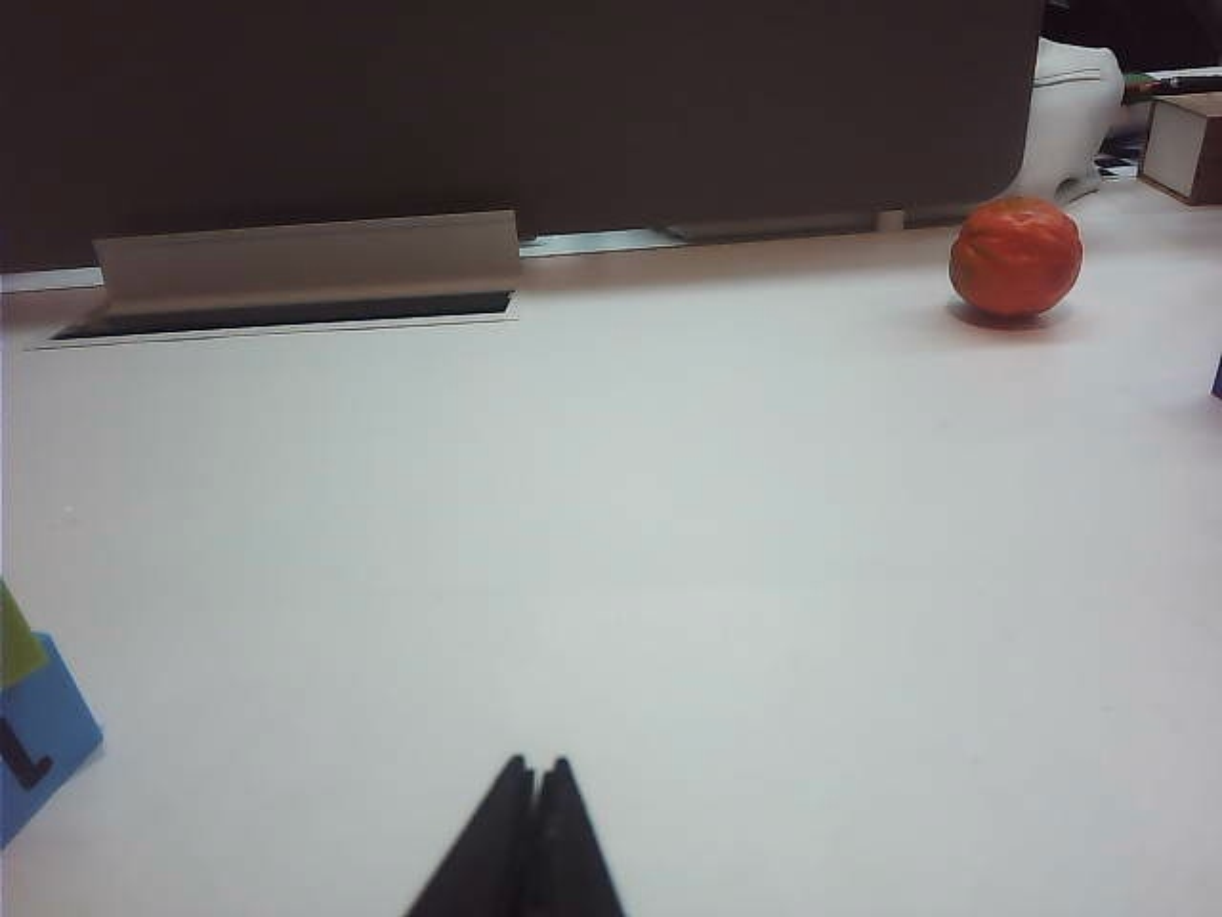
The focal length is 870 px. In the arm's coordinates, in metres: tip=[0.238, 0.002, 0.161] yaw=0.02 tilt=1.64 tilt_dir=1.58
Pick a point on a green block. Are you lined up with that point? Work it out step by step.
Green block: at (23, 654)
Spot straight below the gripper: below the picture
Gap right in the picture ≈ -0.189 m
Gap up in the picture ≈ 0.144 m
Picture right, in the arm's axes = (cos(yaw), sin(yaw)) = (cos(0.02), sin(0.02)) = (1.000, 0.020)
Picture up, in the arm's axes = (-sin(yaw), cos(yaw)) = (-0.020, 1.000)
Move = gap right × picture right + gap up × picture up = -0.189 × (1.000, 0.020) + 0.144 × (-0.020, 1.000) = (-0.192, 0.140) m
New position = tip + move = (0.238, 0.002) + (-0.192, 0.140) = (0.046, 0.142) m
Distance to move = √((-0.192)² + 0.140²) = 0.238 m
Lined up (within 0.02 m)? 0.238 ≥ 0.02, so no
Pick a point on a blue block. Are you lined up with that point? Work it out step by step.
Blue block: at (48, 730)
Spot straight below the gripper: below the picture
Gap right in the picture ≈ -0.195 m
Gap up in the picture ≈ 0.145 m
Picture right, in the arm's axes = (cos(yaw), sin(yaw)) = (cos(0.02), sin(0.02)) = (1.000, 0.020)
Picture up, in the arm's axes = (-sin(yaw), cos(yaw)) = (-0.020, 1.000)
Move = gap right × picture right + gap up × picture up = -0.195 × (1.000, 0.020) + 0.145 × (-0.020, 1.000) = (-0.198, 0.141) m
New position = tip + move = (0.238, 0.002) + (-0.198, 0.141) = (0.040, 0.143) m
Distance to move = √((-0.198)² + 0.141²) = 0.243 m
Lined up (within 0.02 m)? 0.243 ≥ 0.02, so no
